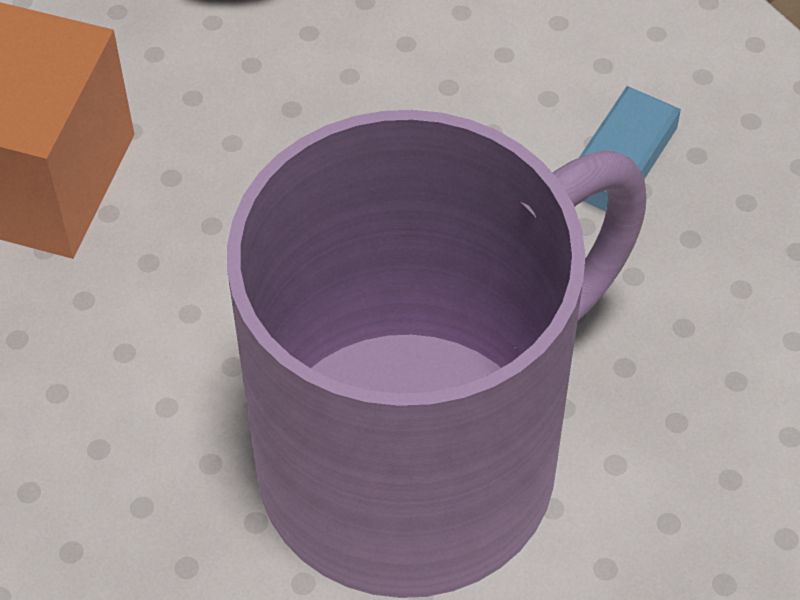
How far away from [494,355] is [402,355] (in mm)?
26

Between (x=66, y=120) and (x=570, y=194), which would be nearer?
(x=570, y=194)

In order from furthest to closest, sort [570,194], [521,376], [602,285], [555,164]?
[555,164]
[602,285]
[570,194]
[521,376]

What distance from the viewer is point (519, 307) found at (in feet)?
1.586

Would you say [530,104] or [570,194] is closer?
[570,194]

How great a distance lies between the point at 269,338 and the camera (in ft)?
1.339

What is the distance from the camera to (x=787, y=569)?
487 millimetres

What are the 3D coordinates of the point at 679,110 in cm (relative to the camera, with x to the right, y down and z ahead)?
(8.4, -5.7, 55.7)

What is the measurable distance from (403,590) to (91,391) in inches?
4.19

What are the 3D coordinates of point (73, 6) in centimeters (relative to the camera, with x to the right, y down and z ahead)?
(-10.4, -9.4, 59.4)

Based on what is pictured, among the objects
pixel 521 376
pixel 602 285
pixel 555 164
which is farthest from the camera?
pixel 555 164

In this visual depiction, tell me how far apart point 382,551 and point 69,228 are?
141mm

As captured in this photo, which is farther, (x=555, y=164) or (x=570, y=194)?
(x=555, y=164)

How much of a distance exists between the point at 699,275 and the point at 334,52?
5.36 inches

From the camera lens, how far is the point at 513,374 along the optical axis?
40.3 cm

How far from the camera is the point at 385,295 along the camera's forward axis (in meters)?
0.504

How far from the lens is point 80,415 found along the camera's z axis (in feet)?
1.682

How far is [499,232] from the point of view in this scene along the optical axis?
0.466 metres

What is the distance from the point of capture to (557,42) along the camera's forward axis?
0.585 meters

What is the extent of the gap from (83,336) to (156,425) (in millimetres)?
37

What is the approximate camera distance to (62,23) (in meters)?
0.527

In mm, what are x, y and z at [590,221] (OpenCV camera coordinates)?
(56, -23, 548)

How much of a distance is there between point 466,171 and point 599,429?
95 mm
